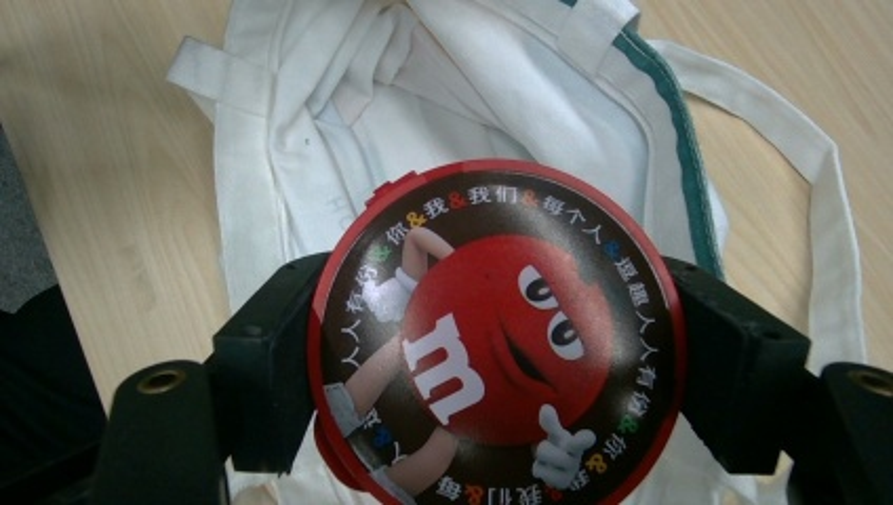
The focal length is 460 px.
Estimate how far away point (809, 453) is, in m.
0.060
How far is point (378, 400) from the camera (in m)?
0.073
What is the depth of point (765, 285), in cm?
27.2
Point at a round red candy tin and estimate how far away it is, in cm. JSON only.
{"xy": [498, 339], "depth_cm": 7.4}
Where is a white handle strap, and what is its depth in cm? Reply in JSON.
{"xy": [710, 78], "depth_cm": 28.8}
